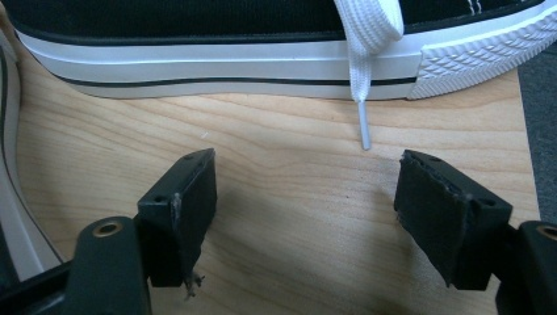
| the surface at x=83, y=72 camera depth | 11 centimetres |
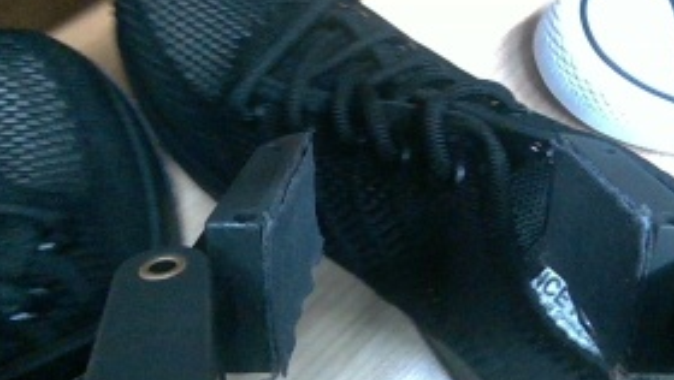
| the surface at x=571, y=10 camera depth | 21 centimetres |
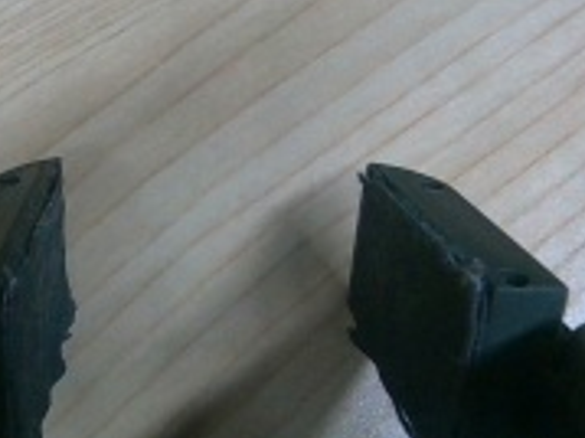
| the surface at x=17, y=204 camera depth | 8 centimetres |
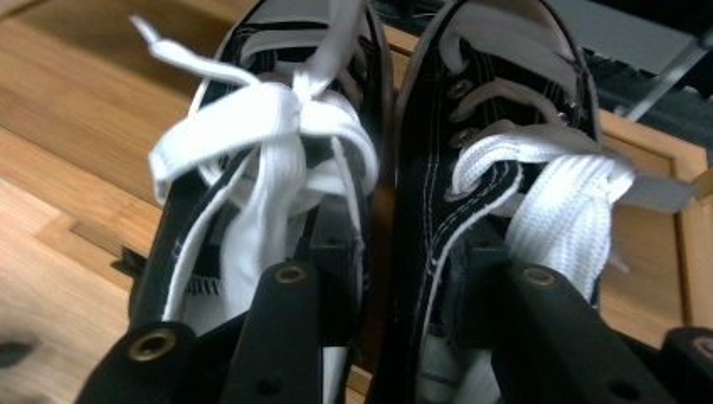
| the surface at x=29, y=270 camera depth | 33 centimetres |
